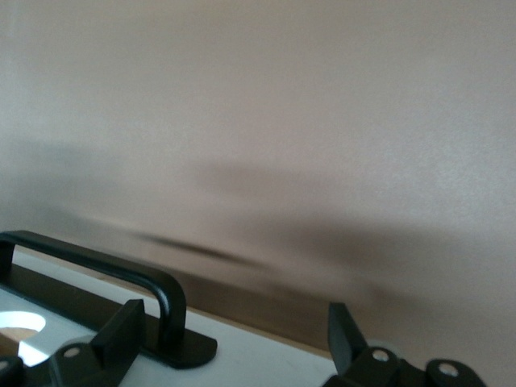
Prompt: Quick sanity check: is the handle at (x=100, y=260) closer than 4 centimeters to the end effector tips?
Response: no

